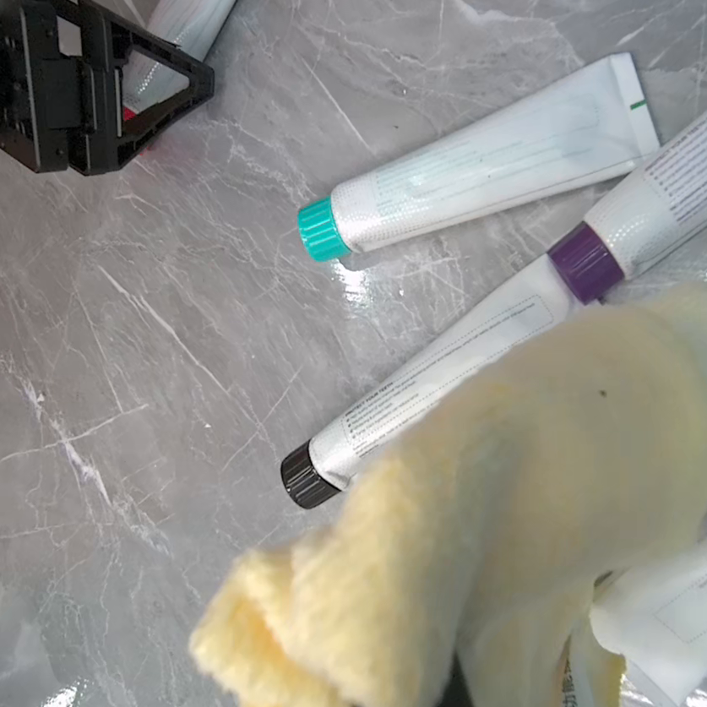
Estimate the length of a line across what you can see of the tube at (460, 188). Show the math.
Physical size: about 15.9 cm
Opposite edges: (314, 259), (644, 101)
Apparent size = sqrt((644 - 314)^2 + (259 - 101)^2) = 366 px
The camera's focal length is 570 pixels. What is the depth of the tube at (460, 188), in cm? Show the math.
Depth = focal length * physical size / apparent size = 570 * 15.9 / 366 = 24.8 cm
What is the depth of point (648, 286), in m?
0.239
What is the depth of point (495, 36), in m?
0.268
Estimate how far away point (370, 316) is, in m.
0.285
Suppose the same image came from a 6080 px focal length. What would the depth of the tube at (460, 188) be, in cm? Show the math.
Depth = focal length * physical size / apparent size = 6080 * 15.9 / 366 = 264.1 cm
